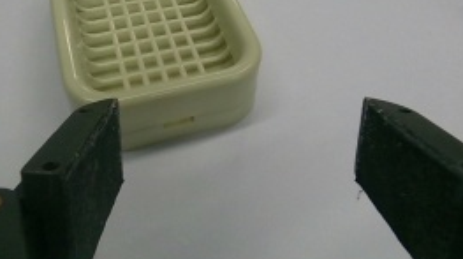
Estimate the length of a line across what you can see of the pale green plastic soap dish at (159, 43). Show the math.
Actual size: about 8.3 cm
Opposite edges: (58, 48), (245, 17)
Size in pixels = sqrt((245 - 58)^2 + (48 - 17)^2) = 190 px
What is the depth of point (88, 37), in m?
0.183
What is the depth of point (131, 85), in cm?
17.5
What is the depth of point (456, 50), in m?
0.215
